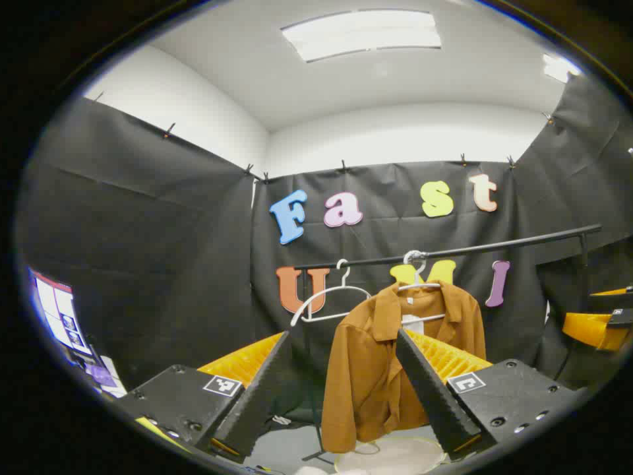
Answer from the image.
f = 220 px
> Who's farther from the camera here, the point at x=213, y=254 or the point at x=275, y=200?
The point at x=275, y=200
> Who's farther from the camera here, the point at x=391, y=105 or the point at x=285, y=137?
The point at x=285, y=137
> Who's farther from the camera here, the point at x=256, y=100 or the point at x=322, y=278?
The point at x=256, y=100
